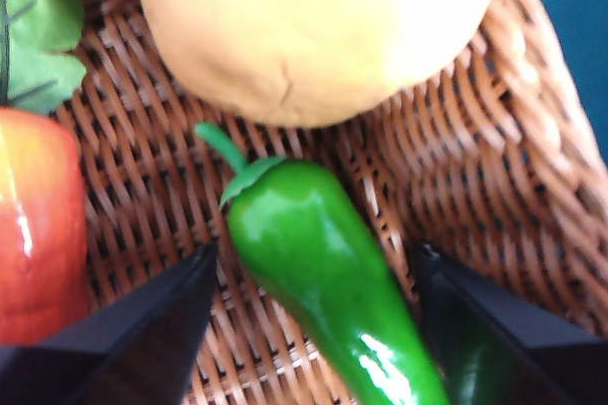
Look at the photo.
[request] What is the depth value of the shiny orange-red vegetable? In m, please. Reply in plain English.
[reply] The range from the camera to the shiny orange-red vegetable is 0.107 meters.
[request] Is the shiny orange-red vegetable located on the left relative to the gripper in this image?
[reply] yes
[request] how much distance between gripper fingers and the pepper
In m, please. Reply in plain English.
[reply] The pepper is located 0.019 meters from the end effector's fingertips.
